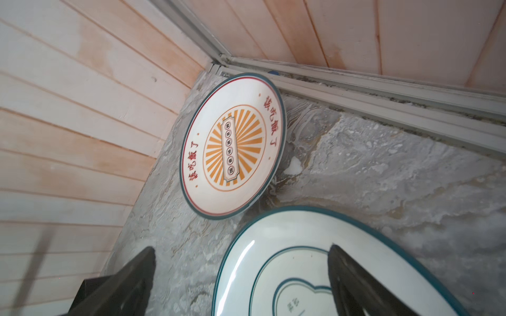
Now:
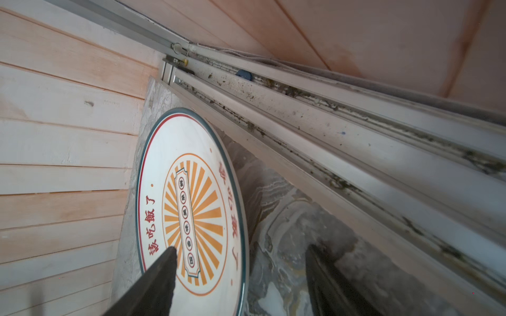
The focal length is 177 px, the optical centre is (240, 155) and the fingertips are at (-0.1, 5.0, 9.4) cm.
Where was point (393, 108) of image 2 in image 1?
[359, 80]
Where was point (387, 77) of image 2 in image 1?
[356, 65]
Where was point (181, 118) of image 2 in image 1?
[238, 81]
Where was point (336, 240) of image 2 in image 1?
[331, 119]
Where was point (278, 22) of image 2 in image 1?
[306, 33]
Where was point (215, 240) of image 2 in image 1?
[255, 147]
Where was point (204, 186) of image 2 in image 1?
[249, 120]
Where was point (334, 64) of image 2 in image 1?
[331, 60]
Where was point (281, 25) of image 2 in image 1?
[307, 35]
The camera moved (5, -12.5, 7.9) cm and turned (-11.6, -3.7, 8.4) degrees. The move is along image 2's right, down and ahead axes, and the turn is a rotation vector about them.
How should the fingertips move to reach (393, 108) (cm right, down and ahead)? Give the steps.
Match in image 1: (359, 80)
Lens distortion: small
Corrected for the turn = (359, 80) rotated by (11.6, 3.7, -8.4) degrees = (376, 6)
Disparity in y = 6 - 108 = -102 px
Pixels from centre = 6 - 155 = -149 px
Depth = (focal length * move down - pixels from centre * move ahead) / disparity = (177 * (-12.5) - (-149) * 7.9) / (-102) = (-2212.5 - (-1177.1)) / (-102) = -1035.4 / (-102) = 10.2 cm
Right of the camera: about 8.9 cm
Down from the camera: about -2.5 cm
Offset = (right, down, depth) - fingertips = (8.9, -2.5, 10.2) - (-0.1, 5.0, 9.4) = (9.0, -7.5, 0.8) cm
Between the fingers? no
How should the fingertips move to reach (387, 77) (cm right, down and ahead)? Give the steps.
Match in image 1: (356, 65)
Lens distortion: small, but non-square pixels can throw off triangulation
Depth: about 10.3 cm
Right of the camera: about 8.6 cm
Down from the camera: about -4.2 cm
Offset = (right, down, depth) - fingertips = (8.6, -4.2, 10.3) - (-0.1, 5.0, 9.4) = (8.7, -9.2, 0.9) cm
Between the fingers? no
